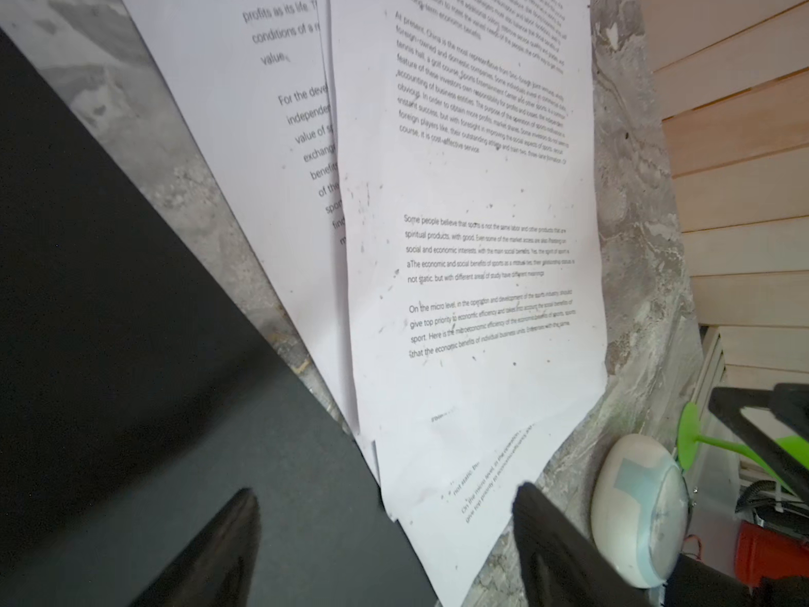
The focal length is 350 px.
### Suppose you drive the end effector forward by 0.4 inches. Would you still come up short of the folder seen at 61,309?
yes

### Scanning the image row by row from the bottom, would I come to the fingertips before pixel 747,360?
Yes.

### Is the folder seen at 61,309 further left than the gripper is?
yes

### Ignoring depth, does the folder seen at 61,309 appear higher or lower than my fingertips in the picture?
In the picture, the folder seen at 61,309 appears higher than the fingertips.

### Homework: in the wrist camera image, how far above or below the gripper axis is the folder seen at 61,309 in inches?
1.8 inches up in the wrist view.

